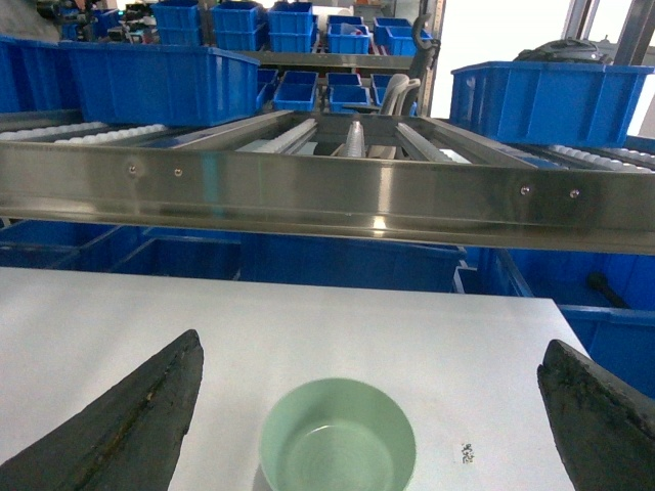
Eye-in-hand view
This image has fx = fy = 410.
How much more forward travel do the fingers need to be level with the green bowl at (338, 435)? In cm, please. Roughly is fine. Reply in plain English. The fingertips would come level with the green bowl at (338, 435) after a forward move of 15cm.
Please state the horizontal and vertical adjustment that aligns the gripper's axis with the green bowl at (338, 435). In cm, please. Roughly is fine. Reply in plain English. The sideways and vertical offset from the gripper's axis to the green bowl at (338, 435) is 1cm left and 25cm down.
